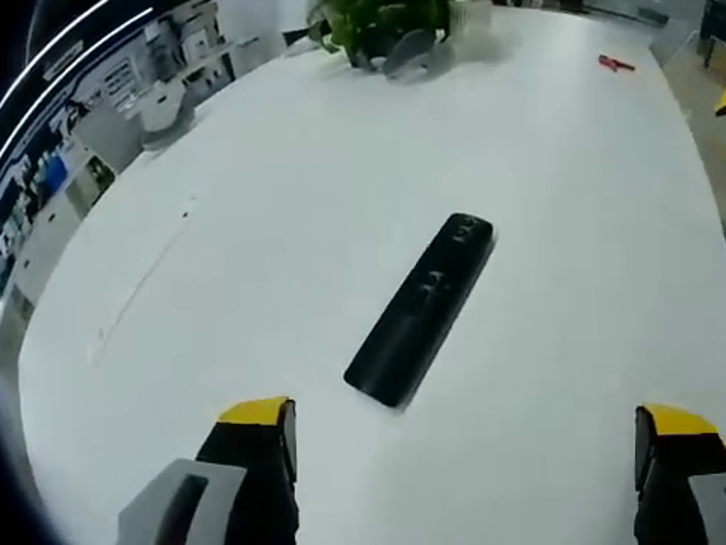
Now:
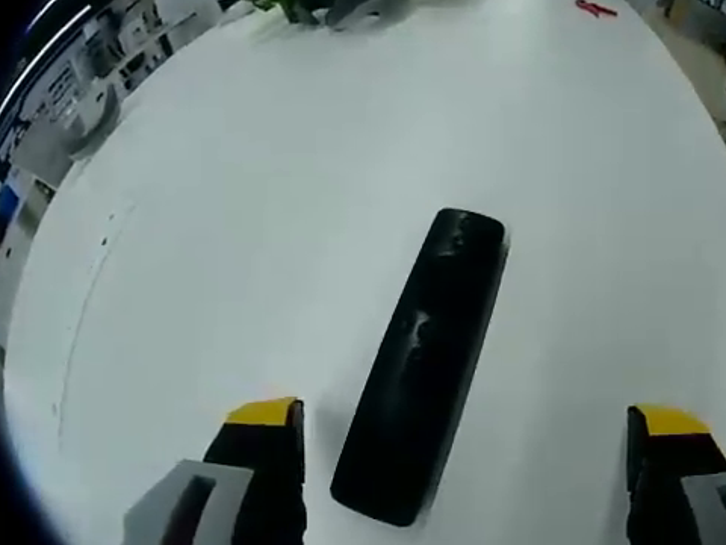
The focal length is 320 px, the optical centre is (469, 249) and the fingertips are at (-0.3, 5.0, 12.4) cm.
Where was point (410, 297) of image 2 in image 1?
[411, 281]
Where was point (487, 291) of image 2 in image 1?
[469, 276]
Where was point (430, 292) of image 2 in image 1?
[426, 277]
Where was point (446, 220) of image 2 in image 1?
[452, 223]
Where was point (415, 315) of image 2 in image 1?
[414, 295]
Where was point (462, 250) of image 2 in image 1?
[457, 244]
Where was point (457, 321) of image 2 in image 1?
[441, 299]
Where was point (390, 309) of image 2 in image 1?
[395, 292]
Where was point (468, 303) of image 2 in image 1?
[452, 285]
